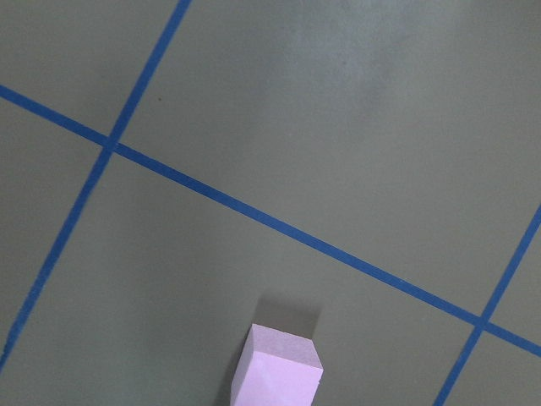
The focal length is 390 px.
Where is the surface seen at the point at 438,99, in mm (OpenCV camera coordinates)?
(156, -95, 363)

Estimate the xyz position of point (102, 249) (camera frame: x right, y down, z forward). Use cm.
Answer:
(-15.2, 4.3, 35.4)

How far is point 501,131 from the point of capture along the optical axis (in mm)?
370

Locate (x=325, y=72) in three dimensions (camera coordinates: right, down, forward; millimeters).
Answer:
(49, -117, 354)

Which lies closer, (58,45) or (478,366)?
(58,45)

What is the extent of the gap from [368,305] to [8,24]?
1.343 ft

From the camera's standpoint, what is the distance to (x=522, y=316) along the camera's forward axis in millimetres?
387

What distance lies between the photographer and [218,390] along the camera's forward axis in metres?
0.37

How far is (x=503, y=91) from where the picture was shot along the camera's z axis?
1.203 ft

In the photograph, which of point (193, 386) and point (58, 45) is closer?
point (58, 45)

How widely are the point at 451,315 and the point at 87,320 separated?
0.35 metres

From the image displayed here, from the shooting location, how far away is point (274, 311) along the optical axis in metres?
0.37

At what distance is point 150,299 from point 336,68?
27.2cm

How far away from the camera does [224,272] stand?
0.36m

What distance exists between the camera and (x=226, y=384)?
14.64 inches

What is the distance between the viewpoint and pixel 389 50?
357mm

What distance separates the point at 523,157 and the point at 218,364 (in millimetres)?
352

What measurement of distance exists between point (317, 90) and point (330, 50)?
1.48 inches

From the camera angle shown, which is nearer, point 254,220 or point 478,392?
point 254,220

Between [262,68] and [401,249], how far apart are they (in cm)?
21.3

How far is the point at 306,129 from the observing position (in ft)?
1.17
